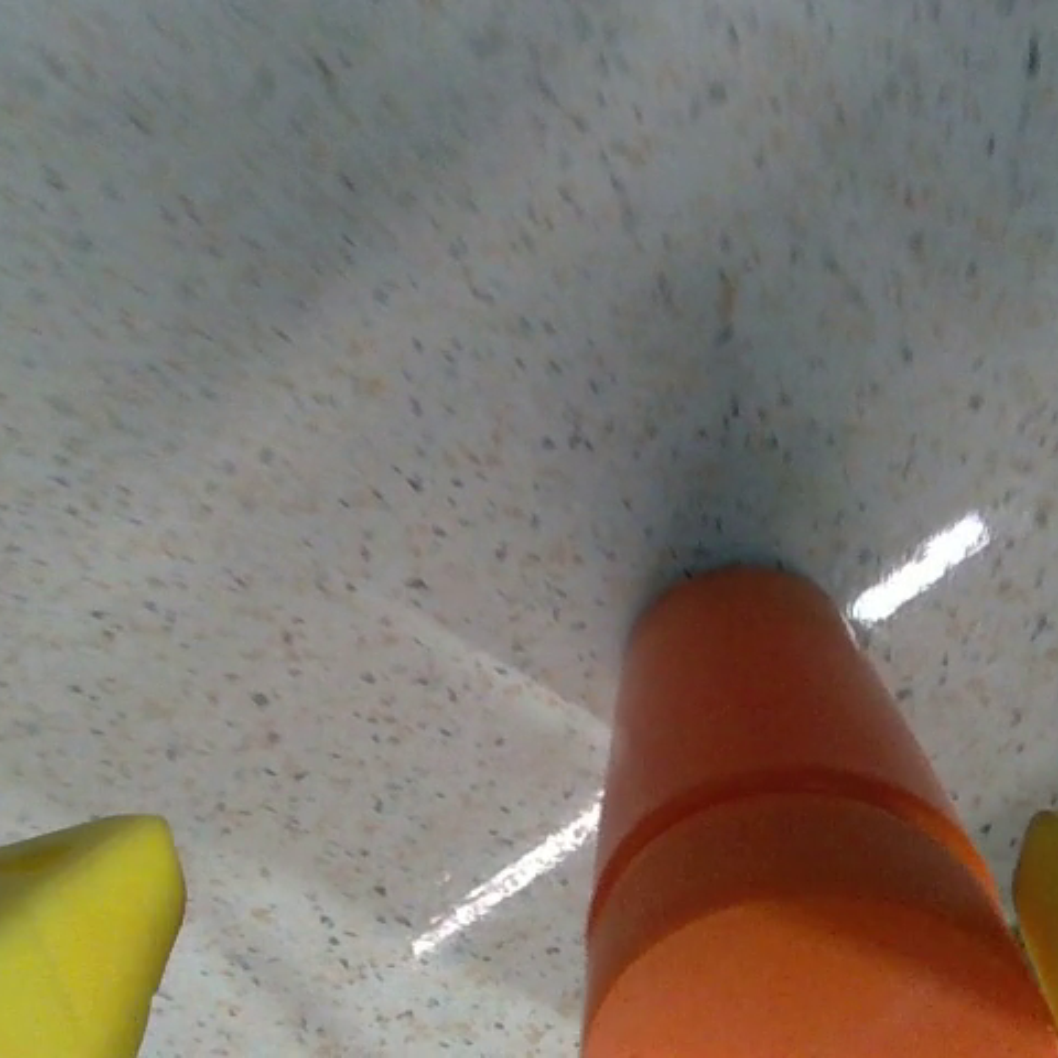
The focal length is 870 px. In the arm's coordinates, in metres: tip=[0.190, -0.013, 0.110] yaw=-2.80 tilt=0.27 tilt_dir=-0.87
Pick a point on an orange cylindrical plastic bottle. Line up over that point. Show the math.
Orange cylindrical plastic bottle: pixel (792, 904)
Spot straight below the gripper: (632, 626)
Gap right in the image ≈ 0.021 m
Gap up in the image ≈ -0.001 m
Image right, in the arm's axes = (cos(yaw), sin(yaw)) = (cos(-2.80), sin(-2.80)) = (-0.942, -0.335)
Image up, in the arm's axes = (-sin(yaw), cos(yaw)) = (0.335, -0.942)
Move = gap right * image right + gap up * image up = 0.021 * (-0.942, -0.335) + (-0.001) * (0.335, -0.942) = (-0.020, -0.006) m
Goal = tip + move = (0.190, -0.013) + (-0.020, -0.006) = (0.170, -0.019) m
Length of the move = sqrt((-0.020)^2 + (-0.006)^2) = 0.021 m
Lined up already (within 0.02 m)? 0.021 >= 0.02, so no
